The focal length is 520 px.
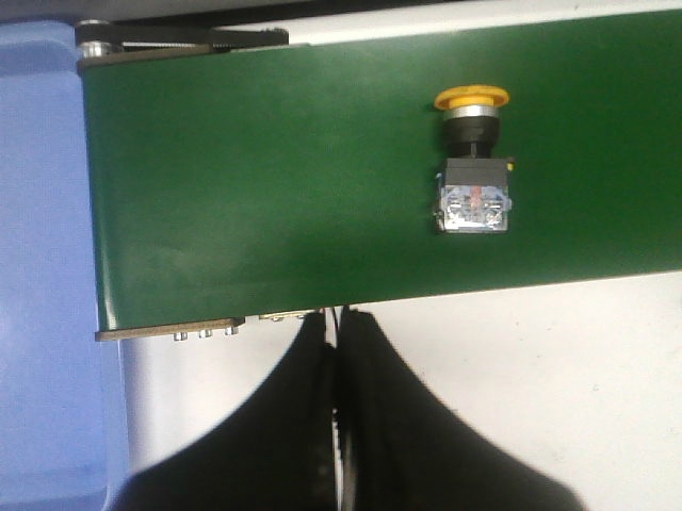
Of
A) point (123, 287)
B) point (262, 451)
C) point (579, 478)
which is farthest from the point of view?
point (579, 478)

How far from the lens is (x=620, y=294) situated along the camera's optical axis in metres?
0.362

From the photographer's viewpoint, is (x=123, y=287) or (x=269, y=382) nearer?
(x=269, y=382)

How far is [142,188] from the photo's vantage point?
29.7 cm

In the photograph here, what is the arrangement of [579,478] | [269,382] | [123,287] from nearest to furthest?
[269,382] → [123,287] → [579,478]

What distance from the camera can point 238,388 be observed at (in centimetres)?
35.5

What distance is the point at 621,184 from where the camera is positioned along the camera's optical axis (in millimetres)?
297

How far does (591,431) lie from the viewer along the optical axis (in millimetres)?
353

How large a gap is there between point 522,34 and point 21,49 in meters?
0.319

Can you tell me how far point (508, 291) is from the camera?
1.185ft

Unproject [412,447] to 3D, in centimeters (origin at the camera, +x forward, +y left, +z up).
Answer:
(6.6, -0.9, -2.7)

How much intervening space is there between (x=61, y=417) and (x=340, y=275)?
217 millimetres

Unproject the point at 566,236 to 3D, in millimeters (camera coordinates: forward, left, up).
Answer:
(295, -126, -3)

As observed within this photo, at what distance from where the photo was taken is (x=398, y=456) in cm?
6.4

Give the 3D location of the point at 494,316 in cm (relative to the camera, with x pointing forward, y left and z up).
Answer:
(35.9, -10.5, -5.8)

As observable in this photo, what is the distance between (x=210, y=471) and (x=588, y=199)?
0.937 feet

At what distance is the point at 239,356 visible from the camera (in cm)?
35.7

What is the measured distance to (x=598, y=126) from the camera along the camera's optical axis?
0.982 ft

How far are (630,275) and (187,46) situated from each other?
28.4cm

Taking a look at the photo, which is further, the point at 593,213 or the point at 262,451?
the point at 593,213

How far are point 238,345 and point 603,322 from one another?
25.0cm

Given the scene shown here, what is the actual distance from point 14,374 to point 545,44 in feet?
1.297

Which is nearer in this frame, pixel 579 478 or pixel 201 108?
pixel 201 108
